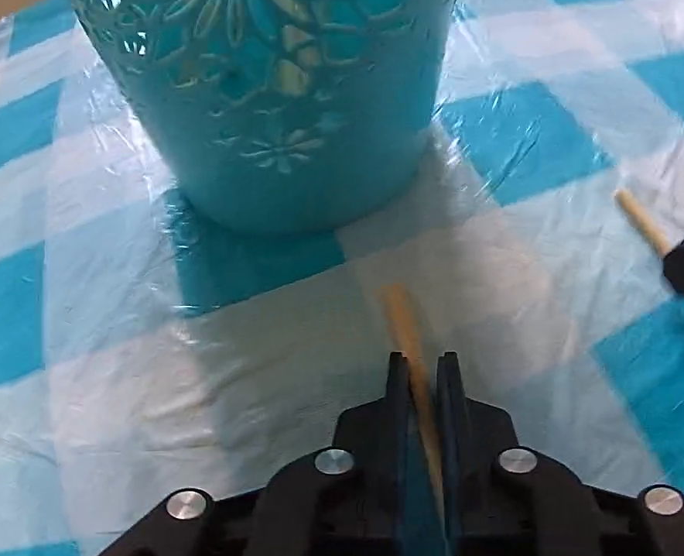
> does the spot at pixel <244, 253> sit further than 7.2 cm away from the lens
Yep
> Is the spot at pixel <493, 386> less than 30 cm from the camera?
Yep
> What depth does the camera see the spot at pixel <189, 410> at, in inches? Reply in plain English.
The spot at pixel <189, 410> appears at a camera distance of 5 in.
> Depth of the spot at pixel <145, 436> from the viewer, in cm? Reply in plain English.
The spot at pixel <145, 436> is at a depth of 13 cm.
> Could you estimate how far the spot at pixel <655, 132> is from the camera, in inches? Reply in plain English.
Relative to the camera, the spot at pixel <655, 132> sits at a depth of 7 in.
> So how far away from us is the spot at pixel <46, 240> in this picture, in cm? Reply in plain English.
The spot at pixel <46, 240> appears at a camera distance of 17 cm.
